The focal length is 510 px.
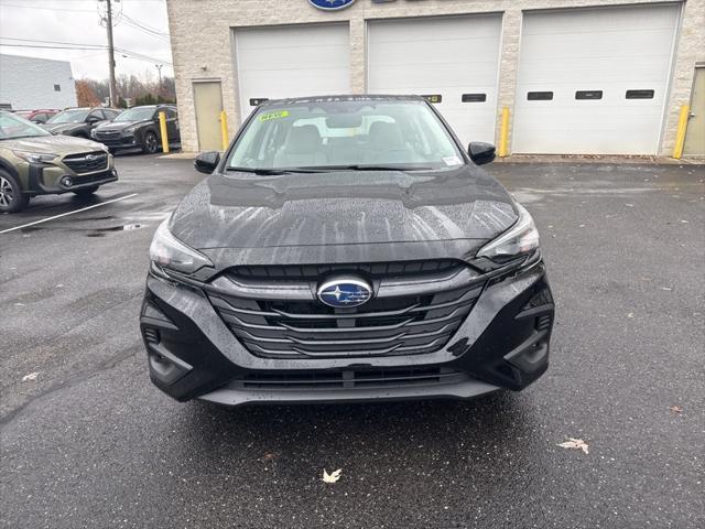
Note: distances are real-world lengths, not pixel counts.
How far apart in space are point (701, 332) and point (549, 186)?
22.6 ft

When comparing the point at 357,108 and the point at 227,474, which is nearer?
the point at 227,474

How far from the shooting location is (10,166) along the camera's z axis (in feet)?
26.1

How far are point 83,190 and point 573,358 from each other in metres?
8.33

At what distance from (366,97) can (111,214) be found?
569cm

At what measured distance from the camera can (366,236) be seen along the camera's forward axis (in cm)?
211

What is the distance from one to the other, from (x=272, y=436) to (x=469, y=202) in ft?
4.88

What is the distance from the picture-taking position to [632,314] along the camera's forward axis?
12.6 ft

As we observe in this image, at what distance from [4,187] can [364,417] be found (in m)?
8.19

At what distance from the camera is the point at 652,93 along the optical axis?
44.9 feet

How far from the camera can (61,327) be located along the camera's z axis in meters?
3.88

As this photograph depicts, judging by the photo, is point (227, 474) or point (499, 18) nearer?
point (227, 474)

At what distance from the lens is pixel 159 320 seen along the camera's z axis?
2199 mm

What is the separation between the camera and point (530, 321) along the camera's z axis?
86.1 inches

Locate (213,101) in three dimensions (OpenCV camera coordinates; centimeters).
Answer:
(-447, -521, 1642)

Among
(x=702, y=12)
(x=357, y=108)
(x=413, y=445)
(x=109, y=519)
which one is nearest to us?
(x=109, y=519)

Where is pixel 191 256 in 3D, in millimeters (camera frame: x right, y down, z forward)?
(-682, -35, 2164)

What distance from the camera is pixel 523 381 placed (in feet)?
7.30

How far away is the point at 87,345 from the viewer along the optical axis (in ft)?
11.7

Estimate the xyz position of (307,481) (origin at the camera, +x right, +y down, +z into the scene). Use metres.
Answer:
(-0.19, 0.94, 2.21)

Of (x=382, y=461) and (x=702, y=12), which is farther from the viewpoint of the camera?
(x=702, y=12)

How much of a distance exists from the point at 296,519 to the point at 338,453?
0.41 meters

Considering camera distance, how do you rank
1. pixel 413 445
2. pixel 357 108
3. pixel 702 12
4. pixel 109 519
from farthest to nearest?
pixel 702 12
pixel 357 108
pixel 413 445
pixel 109 519
